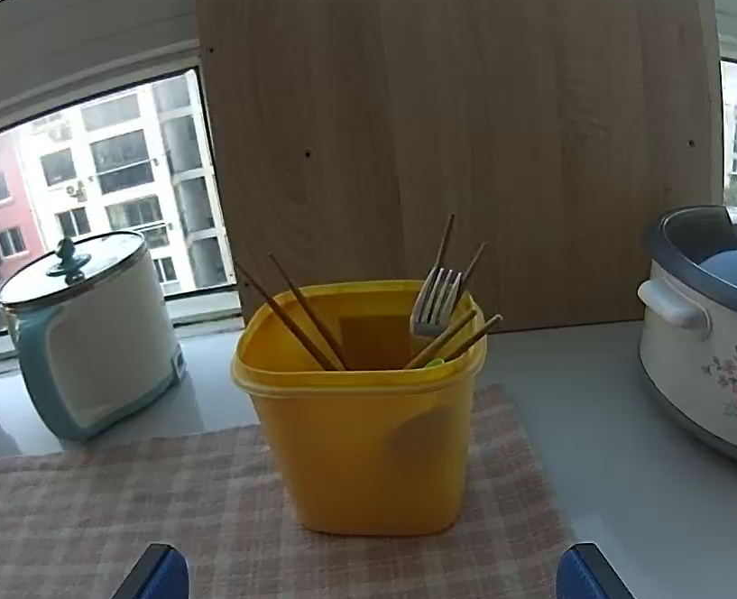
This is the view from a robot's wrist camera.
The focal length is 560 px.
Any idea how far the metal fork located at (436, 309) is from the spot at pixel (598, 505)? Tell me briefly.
Roughly 0.186 m.
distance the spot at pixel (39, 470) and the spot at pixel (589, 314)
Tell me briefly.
0.599 m or so.
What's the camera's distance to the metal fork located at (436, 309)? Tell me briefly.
The depth is 0.348 m.
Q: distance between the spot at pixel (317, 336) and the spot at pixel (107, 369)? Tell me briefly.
That's roughly 0.234 m.
